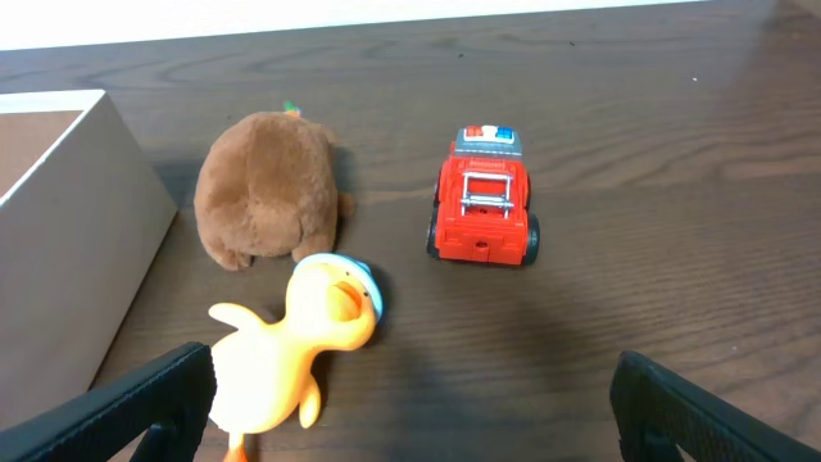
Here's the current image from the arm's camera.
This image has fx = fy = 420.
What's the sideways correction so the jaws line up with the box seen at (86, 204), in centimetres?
left 17.9 cm
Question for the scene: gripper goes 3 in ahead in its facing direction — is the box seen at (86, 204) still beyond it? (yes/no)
yes
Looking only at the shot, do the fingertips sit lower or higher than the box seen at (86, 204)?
lower
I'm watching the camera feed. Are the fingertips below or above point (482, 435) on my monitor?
above
